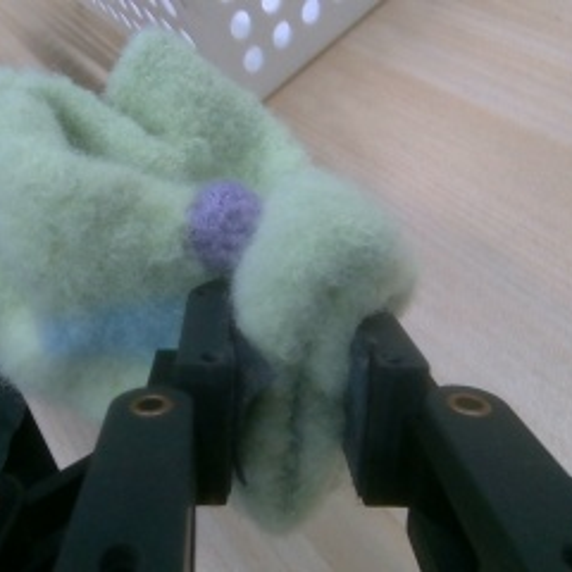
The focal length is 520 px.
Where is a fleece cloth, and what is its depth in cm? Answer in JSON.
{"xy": [120, 201], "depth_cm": 8.3}
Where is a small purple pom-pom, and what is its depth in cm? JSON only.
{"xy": [225, 220], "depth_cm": 8.4}
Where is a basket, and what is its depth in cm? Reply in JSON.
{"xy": [263, 36], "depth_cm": 19.6}
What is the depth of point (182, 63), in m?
0.090
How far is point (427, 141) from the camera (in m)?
0.181
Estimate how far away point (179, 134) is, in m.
0.088
